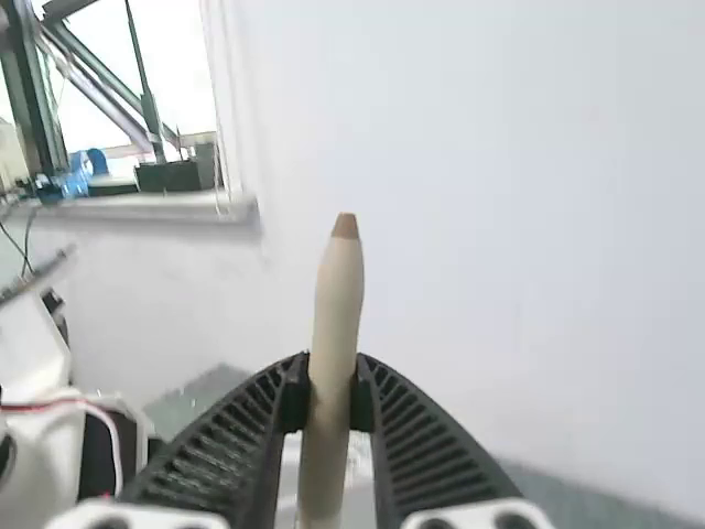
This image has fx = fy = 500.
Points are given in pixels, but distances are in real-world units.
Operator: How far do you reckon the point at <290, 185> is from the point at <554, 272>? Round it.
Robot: roughly 34 centimetres
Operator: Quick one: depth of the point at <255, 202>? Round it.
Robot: That's 68 centimetres.
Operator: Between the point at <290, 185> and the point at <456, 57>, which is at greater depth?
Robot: The point at <290, 185> is the farther one.
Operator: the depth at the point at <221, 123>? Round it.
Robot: Close to 67 centimetres.
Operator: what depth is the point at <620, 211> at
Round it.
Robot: Approximately 41 centimetres.
